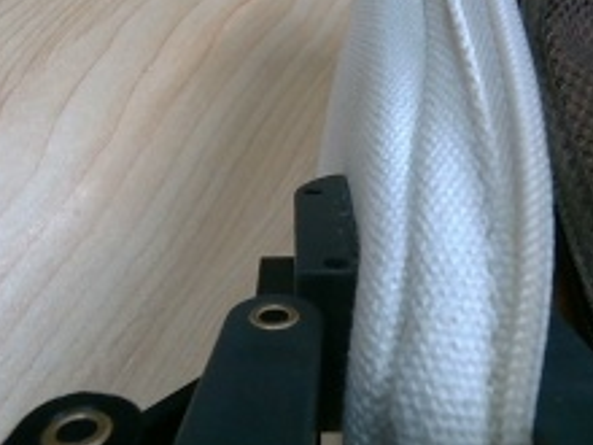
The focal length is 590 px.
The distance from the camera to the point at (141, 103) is 7.7 inches.
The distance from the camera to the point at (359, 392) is 2.9 inches.
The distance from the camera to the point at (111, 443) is 2.4 inches.
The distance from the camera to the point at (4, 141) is 6.8 inches.
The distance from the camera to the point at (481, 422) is 2.6 inches.
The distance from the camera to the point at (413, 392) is 2.7 inches.
